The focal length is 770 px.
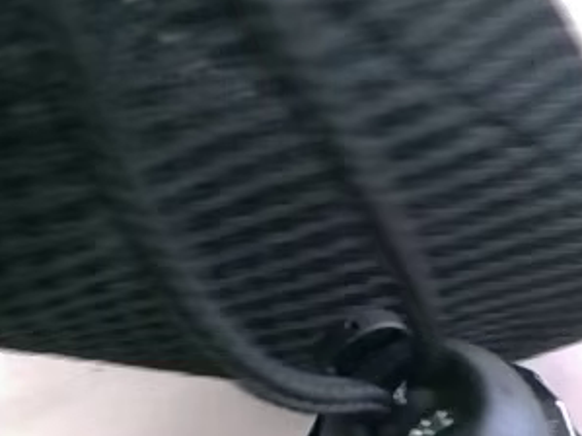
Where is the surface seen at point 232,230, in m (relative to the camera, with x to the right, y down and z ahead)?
(-0.005, 0.001, 0.063)

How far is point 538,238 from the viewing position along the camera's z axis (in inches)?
2.71

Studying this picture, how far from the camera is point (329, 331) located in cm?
7.0

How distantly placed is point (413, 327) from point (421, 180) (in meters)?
0.013

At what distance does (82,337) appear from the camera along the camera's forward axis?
0.229 ft

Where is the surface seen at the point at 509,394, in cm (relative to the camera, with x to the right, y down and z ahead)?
(1.8, 1.4, 6.0)

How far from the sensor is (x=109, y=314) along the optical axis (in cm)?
6.7

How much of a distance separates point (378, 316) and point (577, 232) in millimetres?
20

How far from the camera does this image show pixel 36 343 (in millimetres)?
70

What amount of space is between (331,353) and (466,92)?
0.026 m

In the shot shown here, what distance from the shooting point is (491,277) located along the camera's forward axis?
72 millimetres

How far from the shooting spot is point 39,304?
2.59 inches

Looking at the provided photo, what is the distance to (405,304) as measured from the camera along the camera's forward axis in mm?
68
